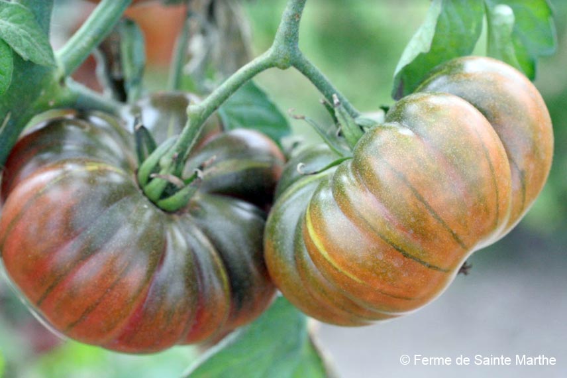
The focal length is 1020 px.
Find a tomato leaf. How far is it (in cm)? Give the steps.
Position in the image: (254, 113)
Opposite edges: (226, 101), (290, 129)
Size in pixels = √((290 - 226)² + (129 - 101)²) = 70 px
True size ≈ 2.8 cm
Depth = focal length × true size / size in pixels = 1020 × 2.8 / 70 = 40.8 cm
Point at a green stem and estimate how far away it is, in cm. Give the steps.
Position in the image: (215, 103)
Opposite edges: (170, 154), (264, 54)
Size in pixels = √((264 - 170)² + (154 - 54)²) = 137 px
True size ≈ 4.2 cm
Depth = focal length × true size / size in pixels = 1020 × 4.2 / 137 = 31.3 cm
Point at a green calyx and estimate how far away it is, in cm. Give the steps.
Position in the image: (163, 176)
Opposite edges: (136, 127), (182, 207)
Size in pixels = √((182 - 136)² + (207 - 127)²) = 92 px
True size ≈ 3.0 cm
Depth = focal length × true size / size in pixels = 1020 × 3.0 / 92 = 33.3 cm
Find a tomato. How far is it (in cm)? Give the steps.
Position in the image: (409, 197)
Opposite edges: (286, 296), (536, 91)
Size in pixels = √((536 - 286)² + (296 - 91)²) = 323 px
True size ≈ 9.3 cm
Depth = focal length × true size / size in pixels = 1020 × 9.3 / 323 = 29.4 cm
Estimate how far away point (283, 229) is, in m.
0.32
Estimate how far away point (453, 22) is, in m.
0.35
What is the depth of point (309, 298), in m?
0.32
